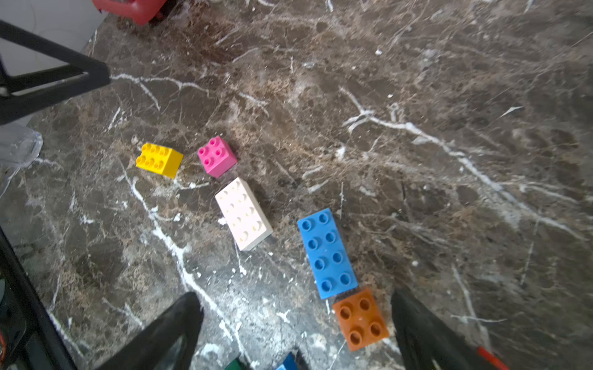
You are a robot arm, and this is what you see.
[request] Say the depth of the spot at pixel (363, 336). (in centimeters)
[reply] 15.4 centimeters.
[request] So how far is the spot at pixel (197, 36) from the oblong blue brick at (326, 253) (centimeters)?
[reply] 36.9 centimeters.
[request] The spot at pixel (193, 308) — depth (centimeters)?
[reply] 9.0 centimeters.
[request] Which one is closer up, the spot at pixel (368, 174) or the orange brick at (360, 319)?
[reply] The orange brick at (360, 319).
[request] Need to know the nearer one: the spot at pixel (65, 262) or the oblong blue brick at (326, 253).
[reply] The oblong blue brick at (326, 253).
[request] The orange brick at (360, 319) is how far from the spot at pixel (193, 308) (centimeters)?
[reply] 12.3 centimeters.
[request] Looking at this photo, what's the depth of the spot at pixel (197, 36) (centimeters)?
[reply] 33.5 centimeters.
